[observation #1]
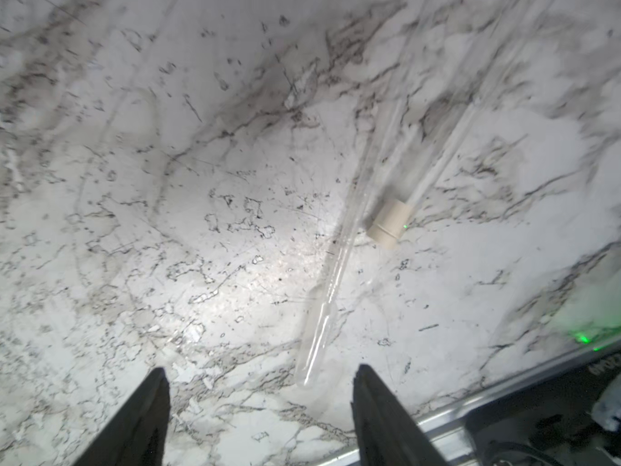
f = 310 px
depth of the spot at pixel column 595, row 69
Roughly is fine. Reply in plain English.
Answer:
17 centimetres or so.
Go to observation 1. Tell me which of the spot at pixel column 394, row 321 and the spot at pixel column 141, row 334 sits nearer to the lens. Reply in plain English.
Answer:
The spot at pixel column 141, row 334 is closer.
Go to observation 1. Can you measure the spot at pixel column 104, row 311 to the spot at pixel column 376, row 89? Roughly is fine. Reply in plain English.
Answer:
approx 18 centimetres
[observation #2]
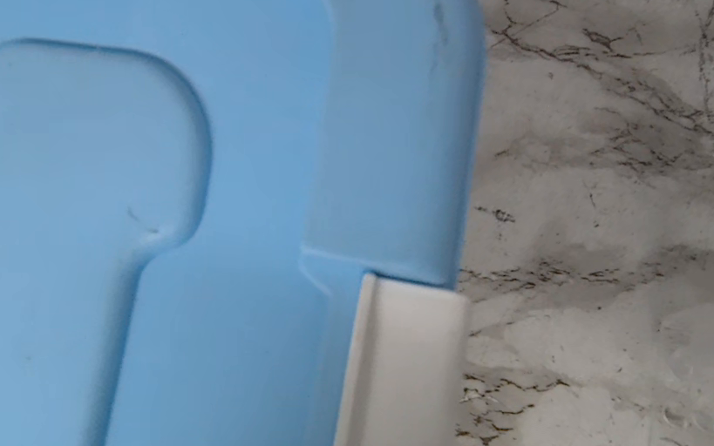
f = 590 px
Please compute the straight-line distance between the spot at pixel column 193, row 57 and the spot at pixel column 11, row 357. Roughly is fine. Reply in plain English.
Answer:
6 centimetres or so.
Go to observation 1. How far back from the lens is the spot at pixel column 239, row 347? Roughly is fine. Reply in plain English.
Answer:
Estimated at 18 centimetres.
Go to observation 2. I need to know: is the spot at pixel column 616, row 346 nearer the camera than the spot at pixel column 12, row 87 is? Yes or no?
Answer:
No.
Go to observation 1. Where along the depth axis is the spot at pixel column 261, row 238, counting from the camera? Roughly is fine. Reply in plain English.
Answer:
The spot at pixel column 261, row 238 sits about 16 centimetres away.
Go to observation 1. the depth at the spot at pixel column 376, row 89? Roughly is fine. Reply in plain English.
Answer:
I'd say 15 centimetres.
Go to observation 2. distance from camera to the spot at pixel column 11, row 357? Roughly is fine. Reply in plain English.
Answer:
10 centimetres.
